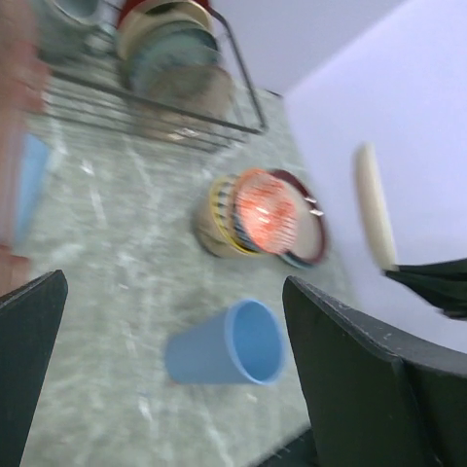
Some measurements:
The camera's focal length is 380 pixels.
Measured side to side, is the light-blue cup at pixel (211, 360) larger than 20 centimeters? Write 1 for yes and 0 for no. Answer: 0
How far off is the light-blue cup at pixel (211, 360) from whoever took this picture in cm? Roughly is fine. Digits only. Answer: 39
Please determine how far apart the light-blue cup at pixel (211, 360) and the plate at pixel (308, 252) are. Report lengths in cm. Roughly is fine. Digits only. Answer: 41
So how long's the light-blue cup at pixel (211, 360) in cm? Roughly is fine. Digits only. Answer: 13
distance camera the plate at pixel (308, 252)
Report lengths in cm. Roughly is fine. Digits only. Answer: 73
